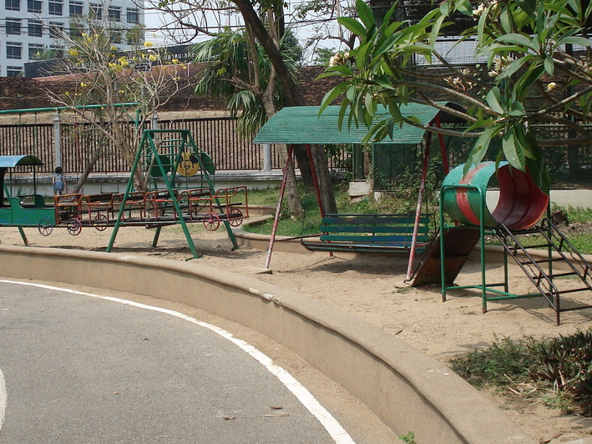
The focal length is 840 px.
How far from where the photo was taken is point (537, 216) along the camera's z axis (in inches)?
402

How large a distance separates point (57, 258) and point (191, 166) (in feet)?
22.0

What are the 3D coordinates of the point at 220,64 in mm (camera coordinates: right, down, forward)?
(-2134, -4420, 23368)

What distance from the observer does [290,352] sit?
8668mm

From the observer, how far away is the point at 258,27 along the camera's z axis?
15.7 meters

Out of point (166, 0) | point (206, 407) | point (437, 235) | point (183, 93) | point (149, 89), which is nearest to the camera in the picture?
point (206, 407)

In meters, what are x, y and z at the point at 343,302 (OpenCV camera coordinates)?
(0.58, 1.00, 10.47)

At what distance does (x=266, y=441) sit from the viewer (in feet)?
19.4

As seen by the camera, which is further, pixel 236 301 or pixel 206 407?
pixel 236 301

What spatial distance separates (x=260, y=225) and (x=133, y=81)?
9571 mm

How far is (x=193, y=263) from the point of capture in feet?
44.5

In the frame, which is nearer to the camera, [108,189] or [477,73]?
[477,73]

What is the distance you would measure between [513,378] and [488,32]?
2577 mm

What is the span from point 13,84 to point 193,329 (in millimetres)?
37684

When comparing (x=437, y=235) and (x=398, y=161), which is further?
(x=398, y=161)

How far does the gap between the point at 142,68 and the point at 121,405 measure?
27.4 m

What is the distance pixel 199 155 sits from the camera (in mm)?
16373

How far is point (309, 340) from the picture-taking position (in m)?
8.15

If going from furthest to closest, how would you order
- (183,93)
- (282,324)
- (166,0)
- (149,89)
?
(183,93)
(149,89)
(166,0)
(282,324)

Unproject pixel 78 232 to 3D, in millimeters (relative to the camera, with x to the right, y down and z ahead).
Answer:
(-4809, 232, 18361)

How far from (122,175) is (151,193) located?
11340mm

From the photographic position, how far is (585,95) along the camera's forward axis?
652cm

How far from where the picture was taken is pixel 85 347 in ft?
29.3
